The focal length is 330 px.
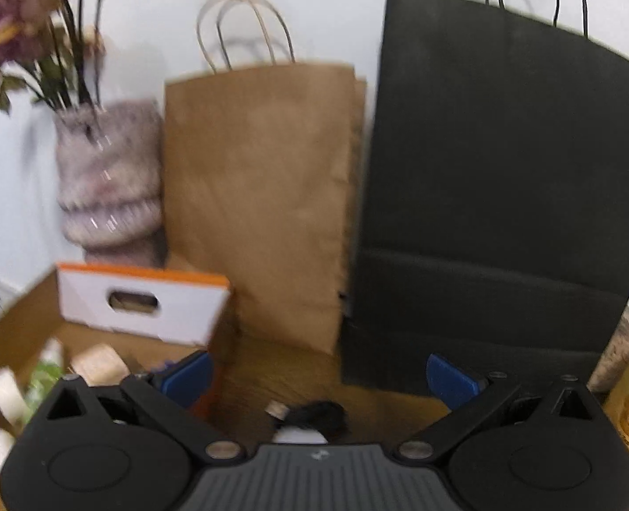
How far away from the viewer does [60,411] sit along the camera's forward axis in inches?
2.35

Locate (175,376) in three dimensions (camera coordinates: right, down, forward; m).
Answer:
(-0.045, 0.038, 0.093)

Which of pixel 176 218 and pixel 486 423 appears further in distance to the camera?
pixel 176 218

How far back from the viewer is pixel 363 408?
9.89 inches

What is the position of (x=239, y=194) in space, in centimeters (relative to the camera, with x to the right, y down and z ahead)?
(-6.9, -5.6, 29.4)

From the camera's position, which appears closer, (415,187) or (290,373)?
(415,187)

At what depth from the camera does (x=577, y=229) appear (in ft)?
0.625

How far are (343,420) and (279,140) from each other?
233 millimetres

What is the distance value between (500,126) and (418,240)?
0.336 ft

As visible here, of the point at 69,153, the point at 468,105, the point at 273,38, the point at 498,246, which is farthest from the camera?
the point at 273,38

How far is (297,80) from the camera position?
0.256 meters

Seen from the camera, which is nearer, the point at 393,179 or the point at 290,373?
the point at 393,179

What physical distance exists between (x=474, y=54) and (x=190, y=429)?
24.8 centimetres

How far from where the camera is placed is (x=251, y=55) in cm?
30.5

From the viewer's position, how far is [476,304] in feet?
0.746

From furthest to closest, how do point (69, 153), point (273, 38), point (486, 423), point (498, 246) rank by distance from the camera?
1. point (273, 38)
2. point (69, 153)
3. point (498, 246)
4. point (486, 423)

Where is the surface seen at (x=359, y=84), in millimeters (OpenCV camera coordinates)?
(39, -153, 264)

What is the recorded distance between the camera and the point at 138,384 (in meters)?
0.078

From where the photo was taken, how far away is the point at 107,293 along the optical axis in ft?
0.984

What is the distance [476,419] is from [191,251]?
0.329 meters

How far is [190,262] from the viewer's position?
0.347 m

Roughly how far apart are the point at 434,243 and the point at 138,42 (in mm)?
428

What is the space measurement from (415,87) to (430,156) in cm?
4.8
